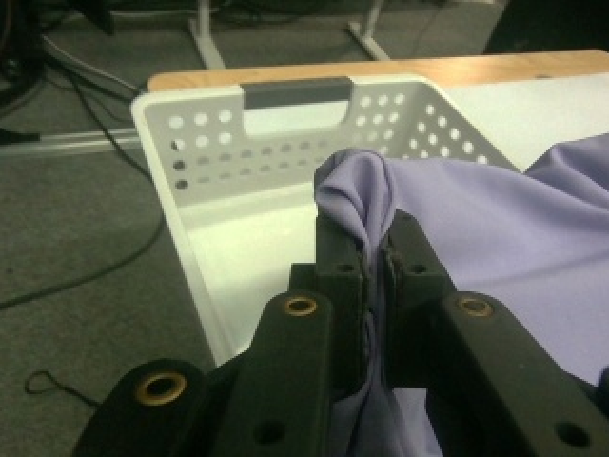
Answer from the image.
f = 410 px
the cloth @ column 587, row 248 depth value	0.128 metres
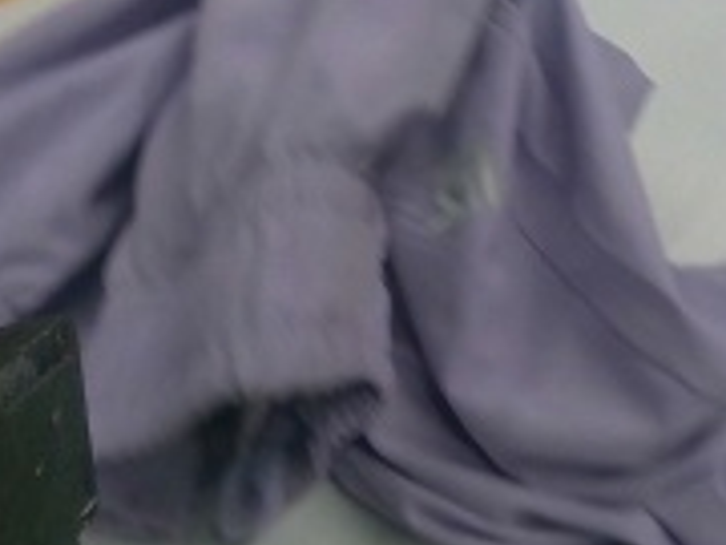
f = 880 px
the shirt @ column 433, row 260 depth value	0.207 metres
